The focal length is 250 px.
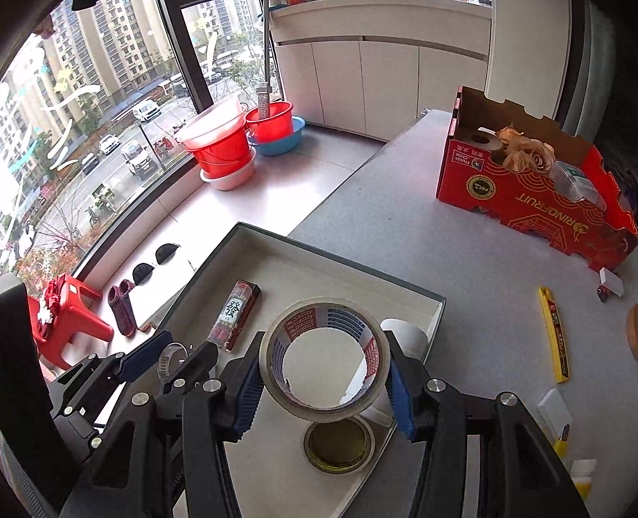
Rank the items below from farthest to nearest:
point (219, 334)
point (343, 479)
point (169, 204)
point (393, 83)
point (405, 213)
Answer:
point (169, 204), point (393, 83), point (405, 213), point (219, 334), point (343, 479)

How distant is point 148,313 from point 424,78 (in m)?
1.355

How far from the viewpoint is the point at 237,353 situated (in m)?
0.199

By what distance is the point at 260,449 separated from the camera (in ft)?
0.496

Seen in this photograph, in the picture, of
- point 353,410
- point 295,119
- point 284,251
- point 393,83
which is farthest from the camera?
point 295,119

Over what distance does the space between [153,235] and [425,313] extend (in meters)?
1.426

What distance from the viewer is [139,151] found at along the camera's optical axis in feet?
3.415

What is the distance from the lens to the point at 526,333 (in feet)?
0.558

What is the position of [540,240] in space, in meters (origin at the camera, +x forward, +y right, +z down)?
(0.222, 0.271, -0.027)

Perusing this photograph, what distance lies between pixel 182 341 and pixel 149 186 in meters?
1.358

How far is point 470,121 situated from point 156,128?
4.722 ft

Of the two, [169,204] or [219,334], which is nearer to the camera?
[219,334]

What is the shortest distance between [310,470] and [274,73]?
5.821 feet

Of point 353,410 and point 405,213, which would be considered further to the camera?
point 405,213

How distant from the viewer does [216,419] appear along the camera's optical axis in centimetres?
6.1

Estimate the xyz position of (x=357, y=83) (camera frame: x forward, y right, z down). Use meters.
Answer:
(1.019, 0.184, -0.871)

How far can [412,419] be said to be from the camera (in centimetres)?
6.1

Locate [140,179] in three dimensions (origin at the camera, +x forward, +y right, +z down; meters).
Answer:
(1.117, -1.008, -0.462)

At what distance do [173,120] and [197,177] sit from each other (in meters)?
0.388

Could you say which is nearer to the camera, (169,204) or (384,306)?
(384,306)

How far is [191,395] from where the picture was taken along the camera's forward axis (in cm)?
6.4

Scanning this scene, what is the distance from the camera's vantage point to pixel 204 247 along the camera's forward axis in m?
1.046

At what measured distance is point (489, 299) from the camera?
19.8 centimetres
